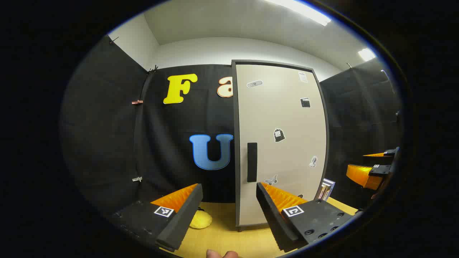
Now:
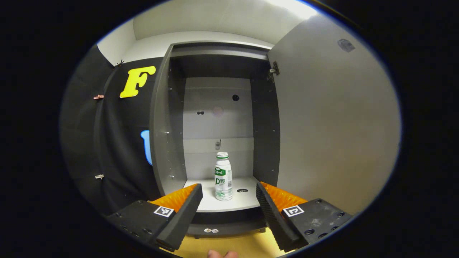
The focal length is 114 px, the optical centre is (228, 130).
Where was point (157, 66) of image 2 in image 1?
[200, 75]
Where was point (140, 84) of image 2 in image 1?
[184, 91]
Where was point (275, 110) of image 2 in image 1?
hidden
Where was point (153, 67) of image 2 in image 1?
[194, 75]
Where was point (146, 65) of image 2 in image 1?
[185, 72]
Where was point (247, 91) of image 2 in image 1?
hidden
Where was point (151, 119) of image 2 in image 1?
[238, 128]
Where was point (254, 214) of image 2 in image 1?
hidden
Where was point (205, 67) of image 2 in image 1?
hidden
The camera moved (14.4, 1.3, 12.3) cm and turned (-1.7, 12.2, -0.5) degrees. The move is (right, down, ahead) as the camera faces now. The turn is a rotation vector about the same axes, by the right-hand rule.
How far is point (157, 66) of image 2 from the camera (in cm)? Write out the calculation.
Same point in image 1: (200, 75)
Lens distortion: too large to triangulate
Depth by eye ≈ 64.3 cm
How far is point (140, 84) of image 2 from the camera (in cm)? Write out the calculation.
Same point in image 1: (184, 91)
Lens distortion: too large to triangulate
Depth by eye ≈ 59.6 cm
